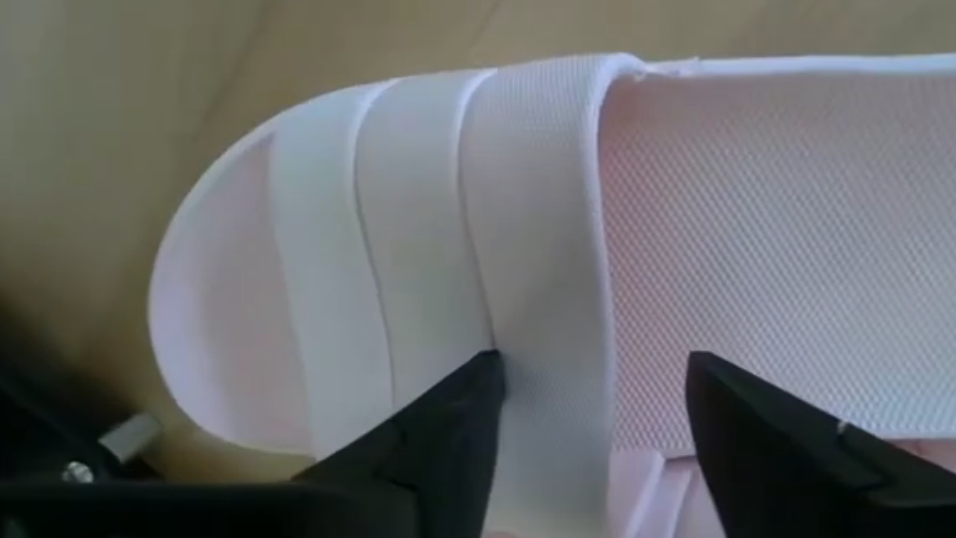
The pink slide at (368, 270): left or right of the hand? left
